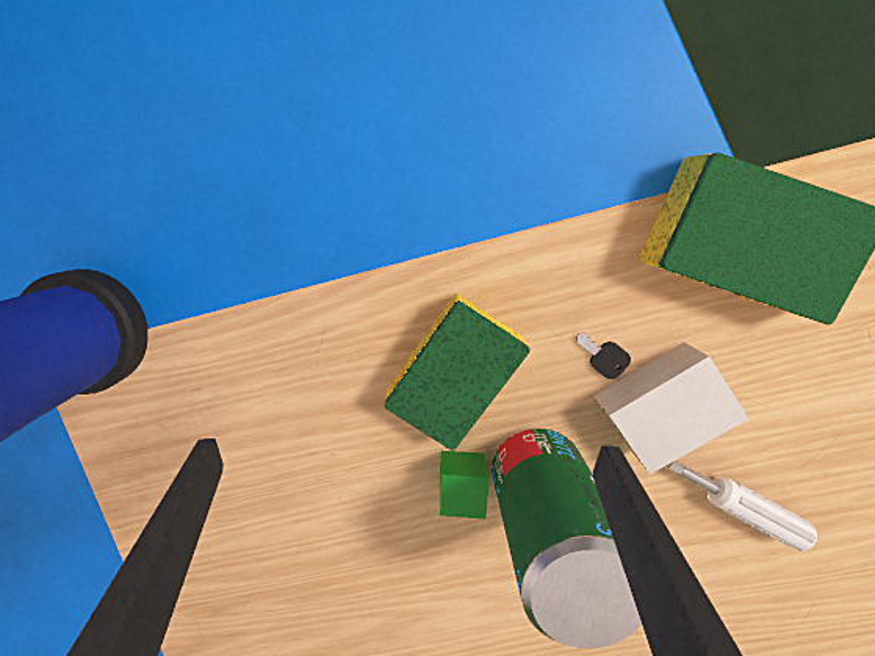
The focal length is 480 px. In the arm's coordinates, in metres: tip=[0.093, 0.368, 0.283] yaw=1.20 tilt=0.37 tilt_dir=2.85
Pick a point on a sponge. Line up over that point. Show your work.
Sponge: at (456, 371)
Where the gripper would land: (419, 287)
Gap right in the image ≈ 0.025 m
Gap up in the image ≈ -0.050 m
Image right, in the arm's axes = (cos(yaw), sin(yaw)) = (cos(1.20), sin(1.20)) = (0.362, 0.932)
Image up, in the arm's axes = (-sin(yaw), cos(yaw)) = (-0.932, 0.362)
Move = gap right · image right + gap up · image up = 0.025 · (0.362, 0.932) + (-0.050) · (-0.932, 0.362) = (0.056, 0.005) m
Target = tip + move = (0.093, 0.368) + (0.056, 0.005) = (0.149, 0.373) m
Length of the move = √(0.056² + 0.005²) = 0.056 m
Lined up before moving (within 0.02 m)? 0.056 ≥ 0.02, so no
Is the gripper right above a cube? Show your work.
Cube: at (464, 484)
Where the gripper would land: (419, 287)
Gap right in the image ≈ 0.032 m
Gap up in the image ≈ -0.131 m
Image right, in the arm's axes = (cos(yaw), sin(yaw)) = (cos(1.20), sin(1.20)) = (0.362, 0.932)
Image up, in the arm's axes = (-sin(yaw), cos(yaw)) = (-0.932, 0.362)
Move = gap right · image right + gap up · image up = 0.032 · (0.362, 0.932) + (-0.131) · (-0.932, 0.362) = (0.134, -0.018) m
Target = tip + move = (0.093, 0.368) + (0.134, -0.018) = (0.227, 0.350) m
Length of the move = √(0.134² + (-0.018)²) = 0.135 m
Lined up (within 0.02 m)? 0.135 ≥ 0.02, so no
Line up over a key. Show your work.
Key: at (604, 356)
Where the gripper would land: (419, 287)
Gap right in the image ≈ 0.130 m
Gap up in the image ≈ -0.046 m
Image right, in the arm's axes = (cos(yaw), sin(yaw)) = (cos(1.20), sin(1.20)) = (0.362, 0.932)
Image up, in the arm's axes = (-sin(yaw), cos(yaw)) = (-0.932, 0.362)
Move = gap right · image right + gap up · image up = 0.130 · (0.362, 0.932) + (-0.046) · (-0.932, 0.362) = (0.090, 0.105) m
Target = tip + move = (0.093, 0.368) + (0.090, 0.105) = (0.183, 0.473) m
Length of the move = √(0.090² + 0.105²) = 0.138 m
Lined up before moving (within 0.02 m)? 0.138 ≥ 0.02, so no
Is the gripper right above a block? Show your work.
Block: at (670, 406)
Where the gripper would land: (419, 287)
Gap right in the image ≈ 0.163 m
Gap up in the image ≈ -0.071 m
Image right, in the arm's axes = (cos(yaw), sin(yaw)) = (cos(1.20), sin(1.20)) = (0.362, 0.932)
Image up, in the arm's axes = (-sin(yaw), cos(yaw)) = (-0.932, 0.362)
Move = gap right · image right + gap up · image up = 0.163 · (0.362, 0.932) + (-0.071) · (-0.932, 0.362) = (0.125, 0.126) m
Target = tip + move = (0.093, 0.368) + (0.125, 0.126) = (0.218, 0.494) m
Length of the move = √(0.125² + 0.126²) = 0.177 m
Lined up (within 0.02 m)? 0.177 ≥ 0.02, so no
